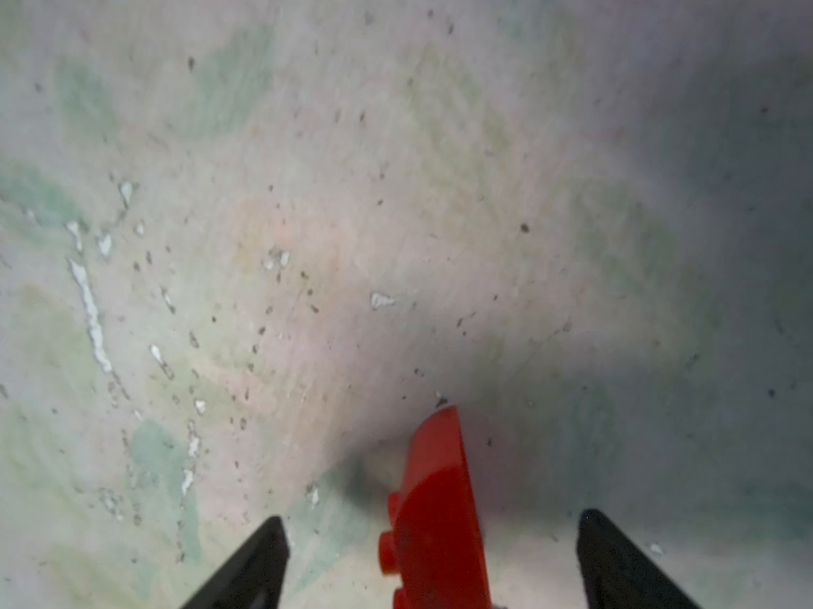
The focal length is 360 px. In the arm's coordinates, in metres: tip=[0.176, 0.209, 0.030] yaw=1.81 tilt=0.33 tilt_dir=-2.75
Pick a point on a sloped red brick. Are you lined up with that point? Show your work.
Sloped red brick: at (438, 544)
Going straight down, the gripper lands at: (426, 526)
Error right in the picture ~ 0.004 m
Error up in the picture ~ 0.004 m
Picture right, in the arm's axes = (cos(yaw), sin(yaw)) = (cos(1.81), sin(1.81)) = (-0.237, 0.972)
Picture up, in the arm's axes = (-sin(yaw), cos(yaw)) = (-0.972, -0.237)
Move = error right * picture right + error up * picture up = 0.004 * (-0.237, 0.972) + 0.004 * (-0.972, -0.237) = (-0.005, 0.003) m
Goal = tip + move = (0.176, 0.209) + (-0.005, 0.003) = (0.171, 0.212) m
Length of the move = sqrt((-0.005)**2 + 0.003**2) = 0.006 m
Lined up (within 0.02 m)? 0.006 < 0.02, so yes
